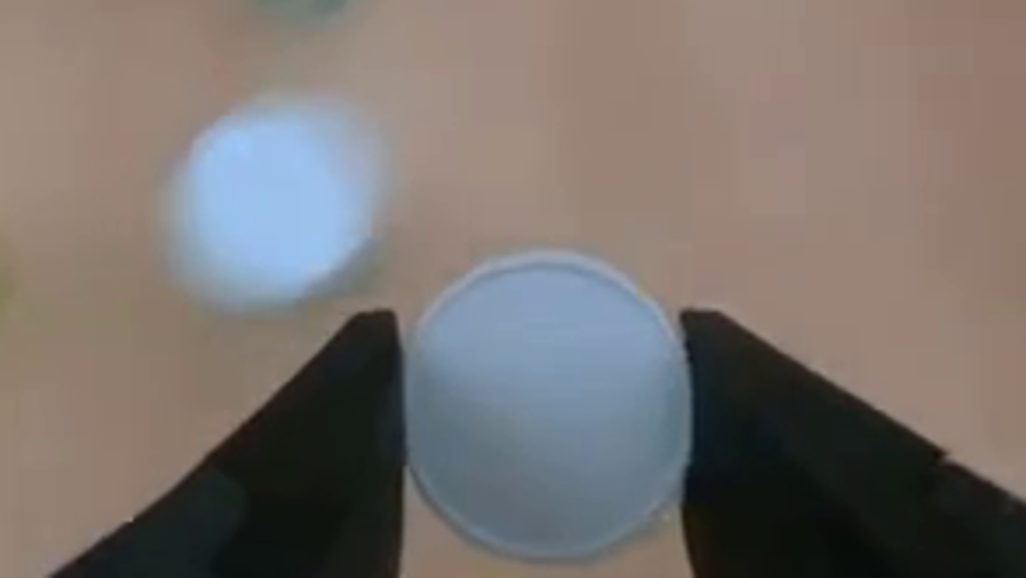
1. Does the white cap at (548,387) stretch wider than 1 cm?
yep
